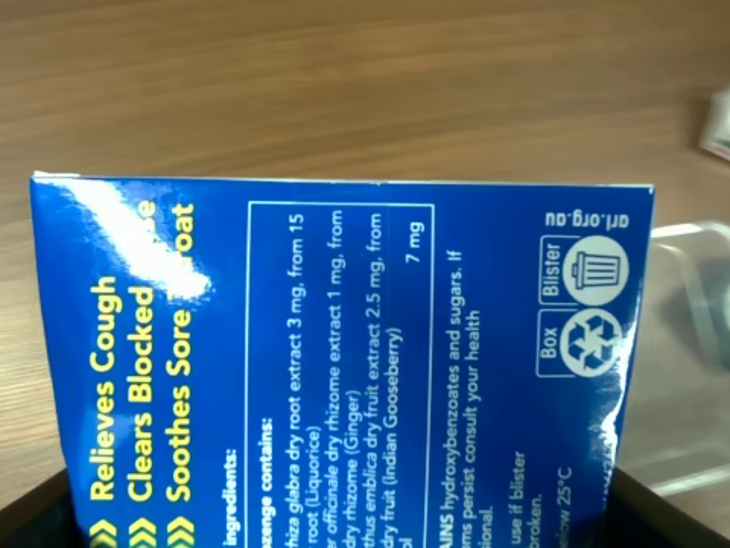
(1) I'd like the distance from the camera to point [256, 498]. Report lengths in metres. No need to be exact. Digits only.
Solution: 0.06
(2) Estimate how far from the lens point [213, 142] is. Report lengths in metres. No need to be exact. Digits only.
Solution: 0.33
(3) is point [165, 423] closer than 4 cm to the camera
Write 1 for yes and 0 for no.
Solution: 0
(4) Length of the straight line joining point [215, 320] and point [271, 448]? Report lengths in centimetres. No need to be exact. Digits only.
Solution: 2
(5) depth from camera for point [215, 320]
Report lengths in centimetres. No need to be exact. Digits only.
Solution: 6
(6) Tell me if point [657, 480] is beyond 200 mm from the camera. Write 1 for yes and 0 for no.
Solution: 1
